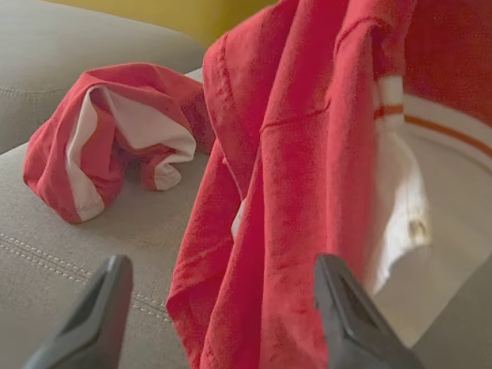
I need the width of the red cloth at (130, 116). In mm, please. Approximately 166 millimetres.
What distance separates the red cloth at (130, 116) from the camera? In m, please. Depth: 0.377 metres.
